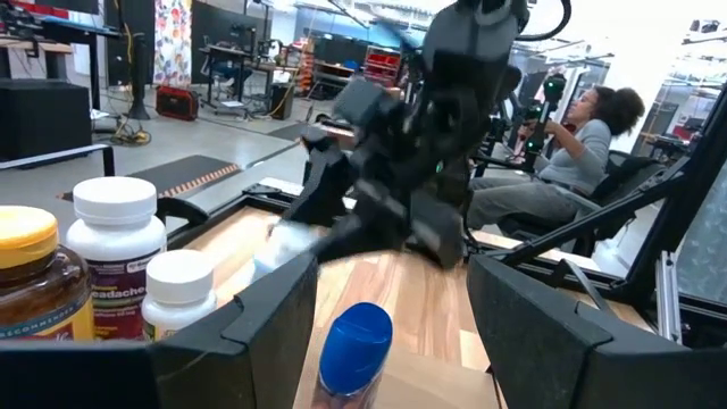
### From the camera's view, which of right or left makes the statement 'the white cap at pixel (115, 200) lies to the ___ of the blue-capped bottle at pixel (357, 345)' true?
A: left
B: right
A

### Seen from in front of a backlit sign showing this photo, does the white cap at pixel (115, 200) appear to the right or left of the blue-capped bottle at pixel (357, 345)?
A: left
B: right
A

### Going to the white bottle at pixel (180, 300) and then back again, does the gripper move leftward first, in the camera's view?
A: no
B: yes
B

